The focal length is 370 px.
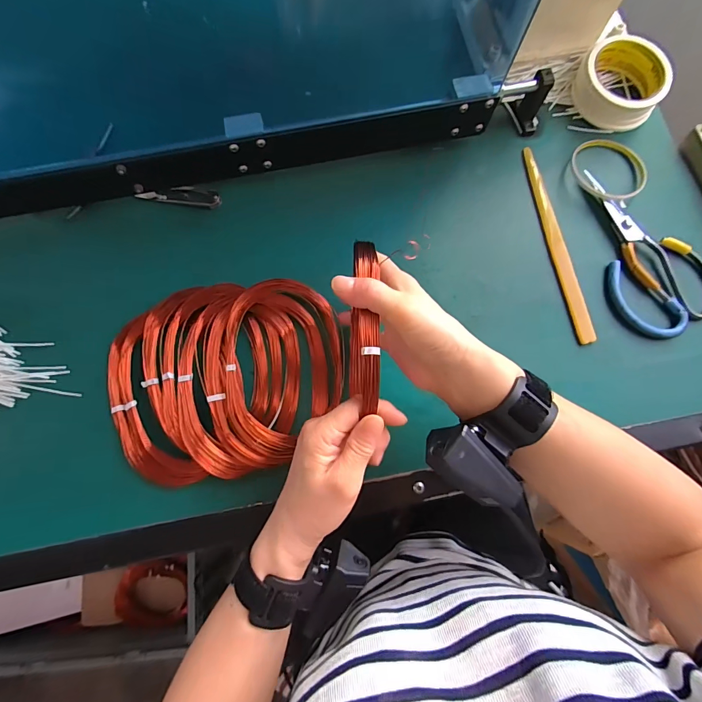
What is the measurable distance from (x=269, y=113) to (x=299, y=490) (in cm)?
43.7

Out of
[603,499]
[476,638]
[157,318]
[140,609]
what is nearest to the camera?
[476,638]

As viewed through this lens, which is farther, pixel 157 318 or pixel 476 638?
pixel 157 318

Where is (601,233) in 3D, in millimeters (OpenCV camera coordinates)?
(269, -127, 393)

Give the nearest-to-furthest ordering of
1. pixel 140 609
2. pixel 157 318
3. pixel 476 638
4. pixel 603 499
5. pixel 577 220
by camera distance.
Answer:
pixel 476 638, pixel 603 499, pixel 157 318, pixel 577 220, pixel 140 609

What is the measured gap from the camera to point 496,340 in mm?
374

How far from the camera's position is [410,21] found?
16.03 inches

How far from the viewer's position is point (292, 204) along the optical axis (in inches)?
16.69

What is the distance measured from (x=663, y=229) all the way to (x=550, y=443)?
353 mm

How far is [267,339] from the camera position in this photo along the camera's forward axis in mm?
366

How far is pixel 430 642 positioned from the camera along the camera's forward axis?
22.5 centimetres

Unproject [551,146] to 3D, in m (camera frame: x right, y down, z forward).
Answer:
(0.229, -0.234, 0.418)

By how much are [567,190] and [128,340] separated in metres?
0.49

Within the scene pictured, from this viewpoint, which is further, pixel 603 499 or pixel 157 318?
pixel 157 318

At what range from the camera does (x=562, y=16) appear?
0.40m

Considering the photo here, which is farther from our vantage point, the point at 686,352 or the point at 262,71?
the point at 262,71

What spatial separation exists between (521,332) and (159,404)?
362mm

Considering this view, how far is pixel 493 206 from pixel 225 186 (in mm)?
304

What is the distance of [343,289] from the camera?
242 mm

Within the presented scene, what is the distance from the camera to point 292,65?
420mm

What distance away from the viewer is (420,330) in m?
0.24

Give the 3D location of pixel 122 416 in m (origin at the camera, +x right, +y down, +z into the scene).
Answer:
(-0.217, 0.062, 0.346)

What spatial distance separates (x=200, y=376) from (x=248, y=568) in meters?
0.17
